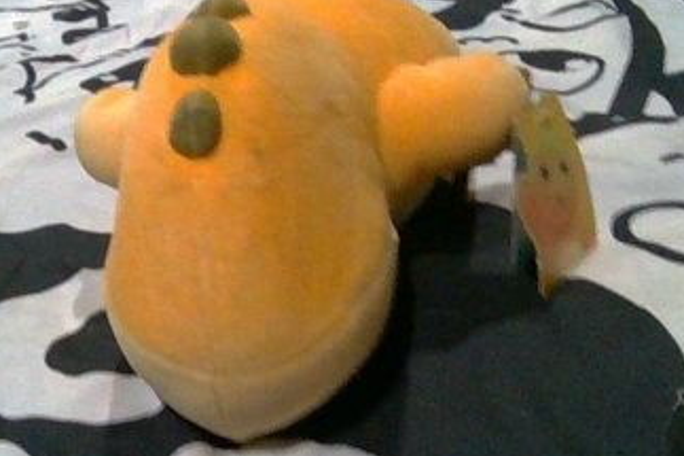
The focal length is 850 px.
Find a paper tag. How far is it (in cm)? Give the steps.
Pixel: (553, 179)
Endpoints: (532, 94), (565, 276)
Span in the image = √((565 - 532)² + (276 - 94)²) = 185 px
True span ≈ 7.2 cm
Distance from the camera = focal length · true span / span in the image = 850 · 7.2 / 185 = 33.1 cm
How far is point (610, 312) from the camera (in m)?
0.303
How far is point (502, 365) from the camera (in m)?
0.288
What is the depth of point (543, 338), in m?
0.297
